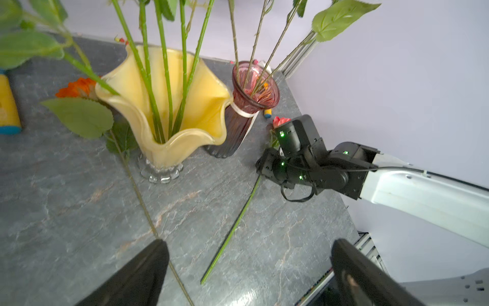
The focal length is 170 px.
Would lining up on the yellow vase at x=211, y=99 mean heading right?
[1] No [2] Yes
[1] No

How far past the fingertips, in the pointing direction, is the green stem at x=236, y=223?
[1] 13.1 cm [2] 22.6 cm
[2] 22.6 cm

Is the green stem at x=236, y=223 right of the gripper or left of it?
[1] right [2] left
[2] left

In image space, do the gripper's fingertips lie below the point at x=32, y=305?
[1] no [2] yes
[1] no

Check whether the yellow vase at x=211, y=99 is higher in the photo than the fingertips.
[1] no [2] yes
[2] yes

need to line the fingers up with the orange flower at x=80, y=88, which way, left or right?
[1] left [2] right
[1] left

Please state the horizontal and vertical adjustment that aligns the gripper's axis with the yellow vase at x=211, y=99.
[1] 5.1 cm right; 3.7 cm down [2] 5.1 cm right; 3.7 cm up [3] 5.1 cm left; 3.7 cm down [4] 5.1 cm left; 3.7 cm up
[4] 5.1 cm left; 3.7 cm up

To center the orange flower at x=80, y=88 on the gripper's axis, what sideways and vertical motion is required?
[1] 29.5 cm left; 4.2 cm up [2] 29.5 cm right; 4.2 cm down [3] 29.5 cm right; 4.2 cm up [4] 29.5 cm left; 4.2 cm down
[1] 29.5 cm left; 4.2 cm up

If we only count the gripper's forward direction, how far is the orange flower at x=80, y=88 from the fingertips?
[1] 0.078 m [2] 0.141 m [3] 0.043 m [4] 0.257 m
[4] 0.257 m

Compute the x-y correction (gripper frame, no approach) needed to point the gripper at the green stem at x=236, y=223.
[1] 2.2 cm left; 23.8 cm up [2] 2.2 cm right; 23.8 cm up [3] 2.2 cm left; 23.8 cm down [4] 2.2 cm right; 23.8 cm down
[3] 2.2 cm left; 23.8 cm down

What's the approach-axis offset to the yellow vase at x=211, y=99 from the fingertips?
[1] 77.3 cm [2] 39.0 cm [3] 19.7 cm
[3] 19.7 cm

